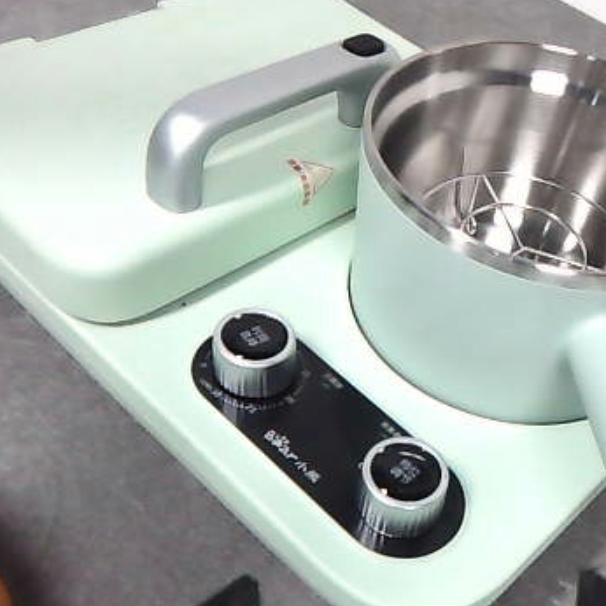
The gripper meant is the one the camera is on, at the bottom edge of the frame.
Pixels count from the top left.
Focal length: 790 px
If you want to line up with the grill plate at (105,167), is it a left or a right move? left
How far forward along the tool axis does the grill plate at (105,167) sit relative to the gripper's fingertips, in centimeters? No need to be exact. around 26 cm
